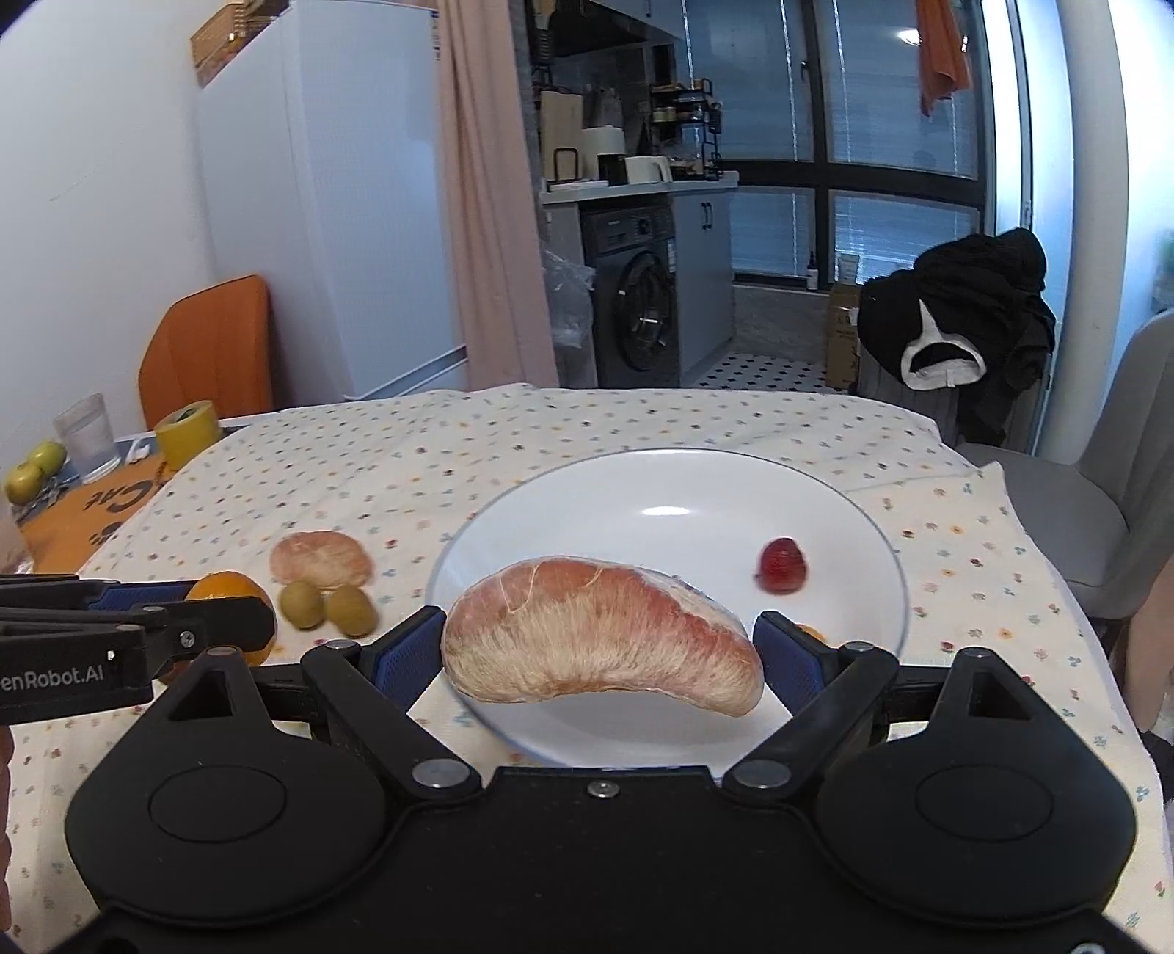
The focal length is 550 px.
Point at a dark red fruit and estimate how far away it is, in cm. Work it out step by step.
Position in the image: (780, 564)
Edge pixels: (781, 538), (781, 594)
Apparent size = 594 − 538 = 56 px
Physical size ≈ 2.7 cm
Depth = focal length × physical size / apparent size = 550 × 2.7 / 56 = 26.5 cm
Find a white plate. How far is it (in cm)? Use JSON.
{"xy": [690, 514], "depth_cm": 29.7}
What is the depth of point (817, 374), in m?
2.422
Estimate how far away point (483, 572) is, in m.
0.257
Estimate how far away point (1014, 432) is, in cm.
95.7
